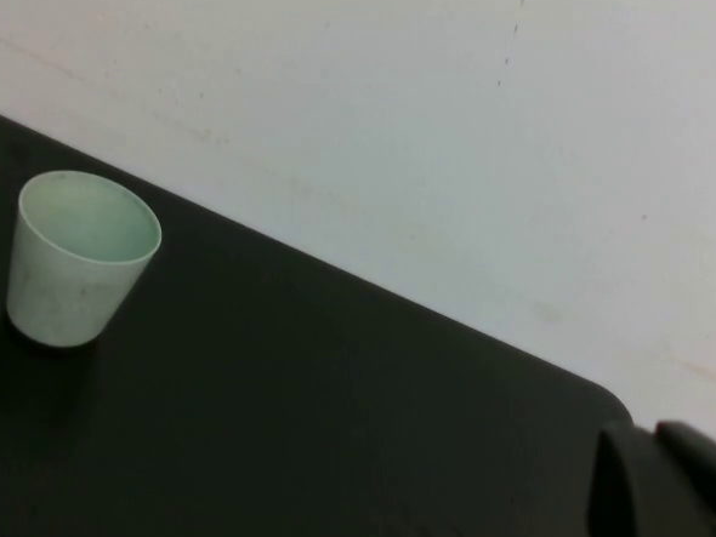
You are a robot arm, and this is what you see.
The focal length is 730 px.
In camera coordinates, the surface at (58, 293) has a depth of 409 mm.
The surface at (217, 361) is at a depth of 506 mm.
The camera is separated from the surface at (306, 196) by 630 mm.
